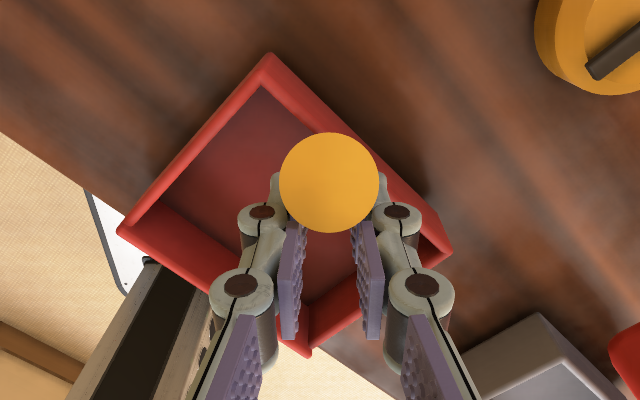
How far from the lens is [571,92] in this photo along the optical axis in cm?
19.1

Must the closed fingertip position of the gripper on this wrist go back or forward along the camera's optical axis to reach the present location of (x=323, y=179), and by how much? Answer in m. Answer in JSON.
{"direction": "back", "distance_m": 0.025}

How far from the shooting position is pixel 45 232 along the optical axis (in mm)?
1293

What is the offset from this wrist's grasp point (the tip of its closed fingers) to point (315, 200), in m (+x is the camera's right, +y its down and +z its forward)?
(-0.004, -0.007, -0.025)

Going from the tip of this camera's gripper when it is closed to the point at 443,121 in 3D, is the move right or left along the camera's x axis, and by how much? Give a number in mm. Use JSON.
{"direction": "right", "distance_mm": 57}

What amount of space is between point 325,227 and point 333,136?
26 mm

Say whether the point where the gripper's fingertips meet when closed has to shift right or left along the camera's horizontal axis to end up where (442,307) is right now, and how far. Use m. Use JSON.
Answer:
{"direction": "right", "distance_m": 0.024}

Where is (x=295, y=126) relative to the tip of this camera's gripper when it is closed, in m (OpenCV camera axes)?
(-0.014, -0.042, 0.052)

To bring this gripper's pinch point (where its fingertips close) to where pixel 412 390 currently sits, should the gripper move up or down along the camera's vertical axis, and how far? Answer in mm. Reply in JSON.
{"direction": "down", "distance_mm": 33}

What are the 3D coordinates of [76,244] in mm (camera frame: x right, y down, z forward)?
(-783, 143, 1316)

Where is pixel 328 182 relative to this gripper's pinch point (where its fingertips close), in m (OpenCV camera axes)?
(-0.001, -0.012, -0.025)

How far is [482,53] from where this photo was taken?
7.20 inches

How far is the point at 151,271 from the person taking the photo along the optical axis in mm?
985

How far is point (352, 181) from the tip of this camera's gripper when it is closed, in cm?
2.9

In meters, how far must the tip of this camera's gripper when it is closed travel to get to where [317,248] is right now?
0.09

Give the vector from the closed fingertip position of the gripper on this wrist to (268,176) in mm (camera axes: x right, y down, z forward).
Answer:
(-29, -19, 66)

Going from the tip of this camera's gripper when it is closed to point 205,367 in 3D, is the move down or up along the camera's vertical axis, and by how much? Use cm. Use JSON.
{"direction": "down", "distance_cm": 2.4}

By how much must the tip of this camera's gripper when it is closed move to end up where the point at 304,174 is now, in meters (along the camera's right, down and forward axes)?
(-0.007, -0.015, -0.025)

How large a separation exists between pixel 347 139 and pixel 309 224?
0.085 ft

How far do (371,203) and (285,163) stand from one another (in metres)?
0.03
